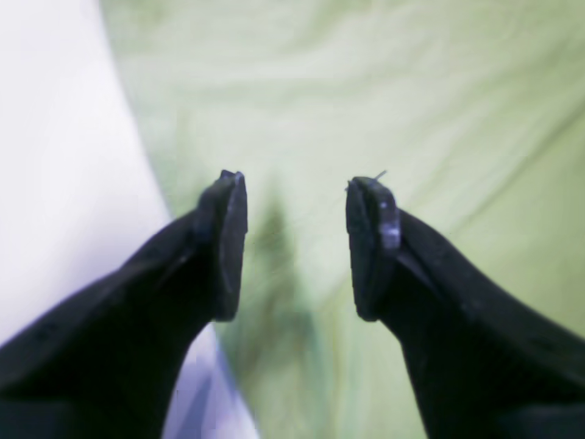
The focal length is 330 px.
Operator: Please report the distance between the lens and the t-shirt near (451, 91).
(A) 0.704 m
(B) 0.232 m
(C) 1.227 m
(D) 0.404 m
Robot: B
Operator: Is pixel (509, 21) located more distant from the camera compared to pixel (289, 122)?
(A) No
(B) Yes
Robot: B
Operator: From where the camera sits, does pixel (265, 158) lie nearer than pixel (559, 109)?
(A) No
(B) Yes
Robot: B
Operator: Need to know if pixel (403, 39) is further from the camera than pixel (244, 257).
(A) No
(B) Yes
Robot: B
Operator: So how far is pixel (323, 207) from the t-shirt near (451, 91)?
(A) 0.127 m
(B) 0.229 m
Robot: A
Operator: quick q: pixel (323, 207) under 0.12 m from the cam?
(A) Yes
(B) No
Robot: B
